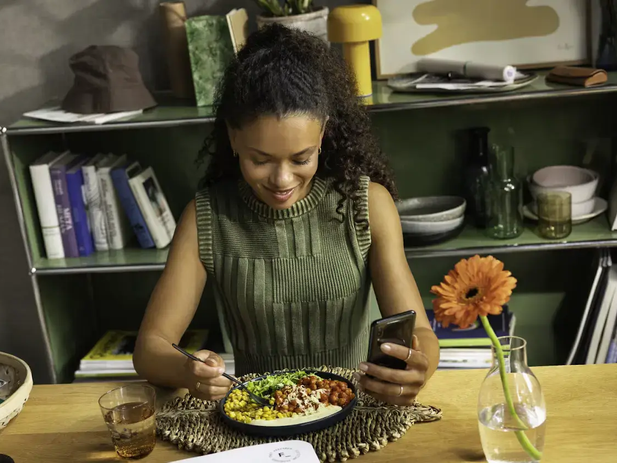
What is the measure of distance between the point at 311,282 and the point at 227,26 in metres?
0.78

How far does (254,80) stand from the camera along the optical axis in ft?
4.81

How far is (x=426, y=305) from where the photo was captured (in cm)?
255

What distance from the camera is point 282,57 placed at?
1513 mm

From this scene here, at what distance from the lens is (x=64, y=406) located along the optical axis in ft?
4.54

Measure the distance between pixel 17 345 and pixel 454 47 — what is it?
1.73 meters

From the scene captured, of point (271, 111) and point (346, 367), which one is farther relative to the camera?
point (346, 367)

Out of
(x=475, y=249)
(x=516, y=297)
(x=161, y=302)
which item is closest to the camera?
(x=161, y=302)

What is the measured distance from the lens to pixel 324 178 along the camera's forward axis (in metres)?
1.71

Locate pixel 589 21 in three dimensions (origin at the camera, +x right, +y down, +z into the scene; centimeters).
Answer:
(77, -57, 219)

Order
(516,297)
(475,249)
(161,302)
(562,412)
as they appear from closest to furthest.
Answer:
1. (562,412)
2. (161,302)
3. (475,249)
4. (516,297)

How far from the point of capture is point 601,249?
7.44 ft

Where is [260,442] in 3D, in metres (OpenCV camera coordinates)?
(-0.07, 0.31, 1.20)

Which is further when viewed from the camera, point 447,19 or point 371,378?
point 447,19

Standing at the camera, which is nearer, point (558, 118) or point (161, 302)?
point (161, 302)

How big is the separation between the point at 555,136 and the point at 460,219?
43cm

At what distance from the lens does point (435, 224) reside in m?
2.14

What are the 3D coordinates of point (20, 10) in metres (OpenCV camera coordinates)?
(-0.84, -0.65, 2.38)

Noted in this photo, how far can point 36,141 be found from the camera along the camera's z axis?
90.7 inches

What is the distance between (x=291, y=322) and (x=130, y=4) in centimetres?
114

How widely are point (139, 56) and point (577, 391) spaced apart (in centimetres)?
161

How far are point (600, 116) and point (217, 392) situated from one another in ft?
5.04

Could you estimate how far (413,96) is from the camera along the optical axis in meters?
2.09
